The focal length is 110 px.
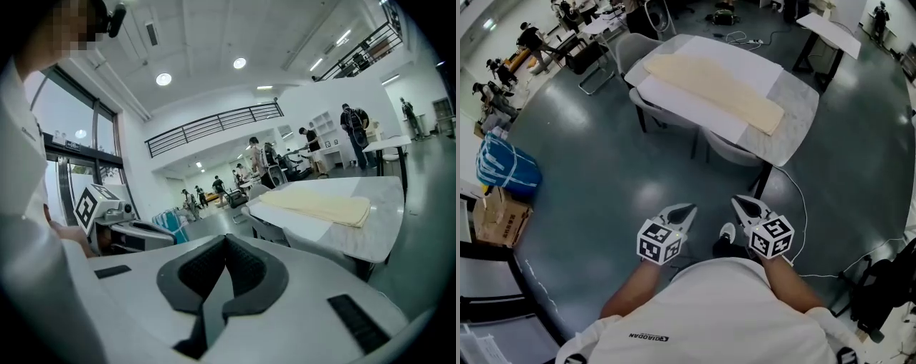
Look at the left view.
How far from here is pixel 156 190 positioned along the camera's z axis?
3.548 m

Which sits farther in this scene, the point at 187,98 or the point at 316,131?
the point at 187,98

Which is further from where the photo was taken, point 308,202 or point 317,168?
point 317,168

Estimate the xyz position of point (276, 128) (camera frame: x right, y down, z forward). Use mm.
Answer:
(2237, -2455, 4389)

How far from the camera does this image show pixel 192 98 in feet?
13.004

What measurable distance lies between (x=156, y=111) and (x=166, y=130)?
3.831 feet

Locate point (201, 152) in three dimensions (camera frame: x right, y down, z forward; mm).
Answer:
(-1041, -1185, 4161)

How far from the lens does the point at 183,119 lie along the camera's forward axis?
393.7 centimetres

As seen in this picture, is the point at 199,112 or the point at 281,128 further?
the point at 281,128

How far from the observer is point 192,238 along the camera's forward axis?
2.639 m

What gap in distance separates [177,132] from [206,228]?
368.8 centimetres

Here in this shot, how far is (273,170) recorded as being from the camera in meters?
1.985

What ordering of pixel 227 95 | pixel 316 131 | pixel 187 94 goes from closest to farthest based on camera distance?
pixel 316 131 < pixel 187 94 < pixel 227 95

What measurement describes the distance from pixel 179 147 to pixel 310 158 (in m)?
5.041

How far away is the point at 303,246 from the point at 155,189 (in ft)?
14.066

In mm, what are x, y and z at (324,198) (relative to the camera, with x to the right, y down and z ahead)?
(604, 107, 548)

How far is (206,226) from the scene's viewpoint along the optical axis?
123.97 inches

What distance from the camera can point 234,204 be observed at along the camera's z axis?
8.019ft

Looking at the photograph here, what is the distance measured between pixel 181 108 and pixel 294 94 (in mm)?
4805

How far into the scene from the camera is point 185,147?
3796 millimetres

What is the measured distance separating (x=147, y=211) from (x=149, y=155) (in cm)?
226.4

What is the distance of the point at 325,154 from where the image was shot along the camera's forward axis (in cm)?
297.9

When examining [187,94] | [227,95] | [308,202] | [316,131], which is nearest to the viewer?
[308,202]
